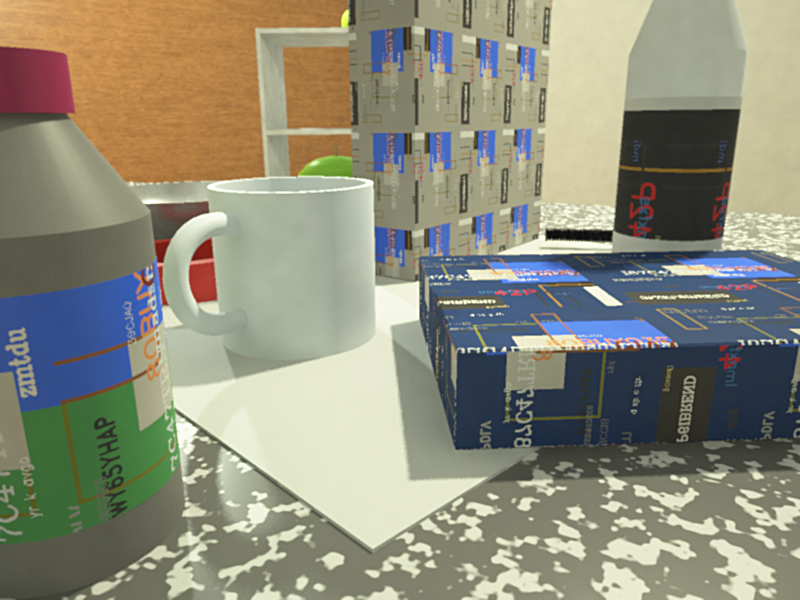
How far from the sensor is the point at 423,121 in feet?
1.295

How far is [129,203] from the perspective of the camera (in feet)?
0.483

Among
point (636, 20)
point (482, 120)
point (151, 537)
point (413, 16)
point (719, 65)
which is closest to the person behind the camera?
point (151, 537)

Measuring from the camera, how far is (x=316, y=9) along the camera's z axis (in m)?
4.071

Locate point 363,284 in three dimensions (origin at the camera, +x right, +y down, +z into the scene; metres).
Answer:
(-0.017, -0.007, 0.295)

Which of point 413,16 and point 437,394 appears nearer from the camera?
point 437,394

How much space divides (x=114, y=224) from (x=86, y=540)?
7.4 centimetres

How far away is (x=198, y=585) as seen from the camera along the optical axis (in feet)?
0.486

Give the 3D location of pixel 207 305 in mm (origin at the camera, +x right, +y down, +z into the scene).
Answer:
(-114, 3, 369)

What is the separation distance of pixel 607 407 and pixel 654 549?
0.172 feet

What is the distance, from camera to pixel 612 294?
0.255 m

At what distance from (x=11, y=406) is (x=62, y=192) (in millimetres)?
47

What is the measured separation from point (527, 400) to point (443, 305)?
5.6 cm

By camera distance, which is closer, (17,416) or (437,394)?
(17,416)

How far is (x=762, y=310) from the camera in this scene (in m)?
0.232

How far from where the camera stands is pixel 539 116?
0.524 m

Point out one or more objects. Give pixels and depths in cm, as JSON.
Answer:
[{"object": "mug", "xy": [282, 266], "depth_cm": 27.1}]

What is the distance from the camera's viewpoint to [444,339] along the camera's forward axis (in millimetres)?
226
